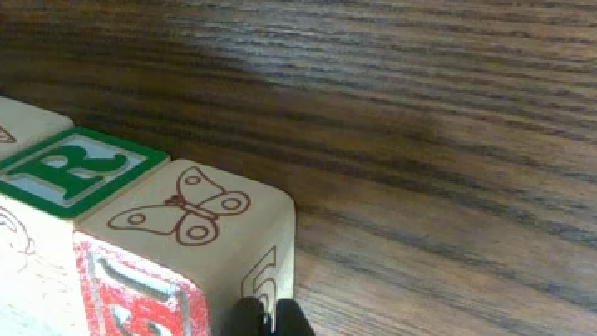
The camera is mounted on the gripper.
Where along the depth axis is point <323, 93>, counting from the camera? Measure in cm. 9.4 cm
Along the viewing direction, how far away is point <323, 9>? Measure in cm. 8.7 cm
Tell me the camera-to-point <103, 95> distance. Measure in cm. 12.0 cm
